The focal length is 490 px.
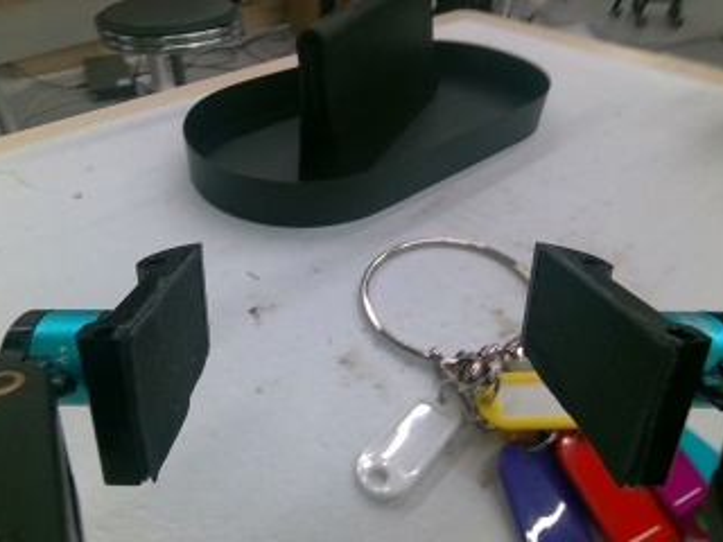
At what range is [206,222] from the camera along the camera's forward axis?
0.909ft

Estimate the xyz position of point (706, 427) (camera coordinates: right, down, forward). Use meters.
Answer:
(0.130, 0.060, 0.196)

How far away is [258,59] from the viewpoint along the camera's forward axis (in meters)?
2.292

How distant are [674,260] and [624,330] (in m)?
0.228

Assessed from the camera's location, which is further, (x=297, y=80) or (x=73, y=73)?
(x=73, y=73)

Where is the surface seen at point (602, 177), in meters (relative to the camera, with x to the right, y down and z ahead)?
(0.158, -0.062, 0.336)

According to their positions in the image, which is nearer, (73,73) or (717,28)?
(73,73)

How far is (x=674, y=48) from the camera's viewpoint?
2.592 metres

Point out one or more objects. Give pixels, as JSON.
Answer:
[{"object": "clear tag", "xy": [403, 446]}]

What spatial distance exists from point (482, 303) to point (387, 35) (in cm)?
18.6

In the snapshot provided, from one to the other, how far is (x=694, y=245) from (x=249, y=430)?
0.259 meters

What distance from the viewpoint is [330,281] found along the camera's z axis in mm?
246

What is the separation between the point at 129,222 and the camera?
0.273m

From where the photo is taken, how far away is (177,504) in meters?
0.159

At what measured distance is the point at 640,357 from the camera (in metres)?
0.077

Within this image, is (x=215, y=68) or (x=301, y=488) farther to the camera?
(x=215, y=68)

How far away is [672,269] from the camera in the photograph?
0.266 metres

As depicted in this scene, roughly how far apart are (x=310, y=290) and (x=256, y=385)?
59 mm
